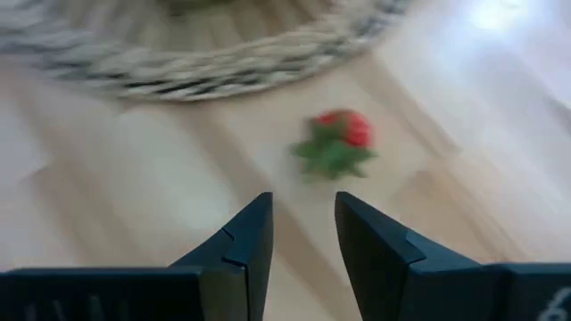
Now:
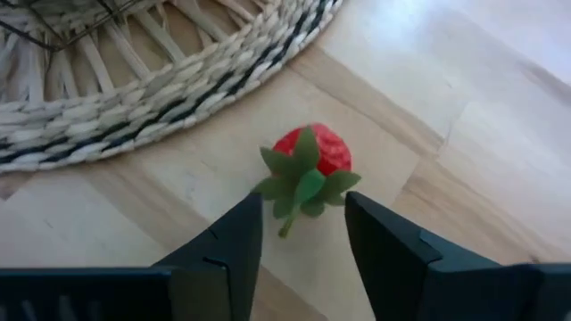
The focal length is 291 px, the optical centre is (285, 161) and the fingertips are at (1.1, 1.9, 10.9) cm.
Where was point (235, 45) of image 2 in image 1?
[306, 36]
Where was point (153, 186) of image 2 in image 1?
[221, 129]
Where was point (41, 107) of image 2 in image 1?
[158, 55]
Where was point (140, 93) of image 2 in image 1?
[228, 58]
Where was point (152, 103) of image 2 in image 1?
[233, 68]
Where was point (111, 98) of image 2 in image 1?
[205, 58]
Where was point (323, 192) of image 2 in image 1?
[346, 158]
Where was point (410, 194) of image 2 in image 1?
[415, 184]
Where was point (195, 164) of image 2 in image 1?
[255, 120]
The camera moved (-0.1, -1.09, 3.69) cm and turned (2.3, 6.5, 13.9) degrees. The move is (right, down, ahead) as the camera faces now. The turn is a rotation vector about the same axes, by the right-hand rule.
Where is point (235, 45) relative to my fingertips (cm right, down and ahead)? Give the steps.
Same point in image 1: (306, 36)
Lens distortion: small
With the camera's turn undone = (306, 36) rotated by (-2.3, -6.5, -13.9) degrees = (244, 52)
Parallax in x = 244 − 235 = 9 px, too small to triangulate
Estimated depth ≈ 13.7 cm
Right of the camera = (x − centre x) × depth ÷ focal length = (235 − 285) × 13.7 ÷ 291 = -2.4 cm
Down from the camera = (y − centre y) × depth ÷ focal length = (45 − 161) × 13.7 ÷ 291 = -5.5 cm
Offset = (right, down, depth) − fingertips = (-2.4, -5.5, 13.7) − (1.1, 1.9, 10.9) = (-3.5, -7.4, 2.8) cm
If I closed now, would that point be between the fingertips? no
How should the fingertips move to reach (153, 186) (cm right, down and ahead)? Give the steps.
Same point in image 1: (221, 129)
Lens distortion: small
With the camera's turn undone = (221, 129) rotated by (-2.3, -6.5, -13.9) degrees = (181, 161)
Parallax in x = 181 − 153 = 28 px
Pixels from centre = 181 − 285 = -104 px
Depth = (focal length × move right − pixels from centre × move ahead) ÷ parallax = (291 × (-0.1) − (-104) × 3.69) ÷ 28 = (-29.1 − (-383.76)) ÷ 28 = 354.66 ÷ 28 = 12.7 cm
Right of the camera = (x − centre x) × depth ÷ focal length = (153 − 285) × 12.7 ÷ 291 = -5.8 cm
Down from the camera = (y − centre y) × depth ÷ focal length = (186 − 161) × 12.7 ÷ 291 = 1.1 cm
Offset = (right, down, depth) − fingertips = (-5.8, 1.1, 12.7) − (1.1, 1.9, 10.9) = (-6.9, -0.8, 1.8) cm
If I closed now, would that point be between the fingertips? no
